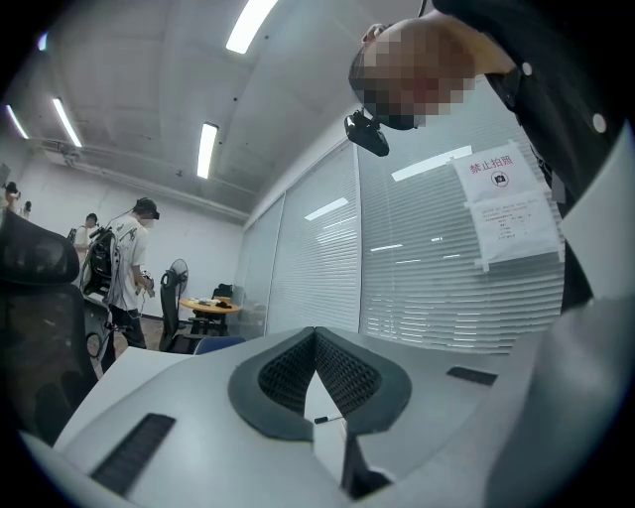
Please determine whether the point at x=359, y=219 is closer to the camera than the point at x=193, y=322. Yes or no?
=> Yes.
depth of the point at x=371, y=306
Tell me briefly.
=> In this image, the depth of the point at x=371, y=306 is roughly 0.66 m.
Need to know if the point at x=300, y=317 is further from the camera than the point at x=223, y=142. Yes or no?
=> No.
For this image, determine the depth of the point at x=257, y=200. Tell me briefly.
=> The estimated depth of the point at x=257, y=200 from the camera is 3.02 m.
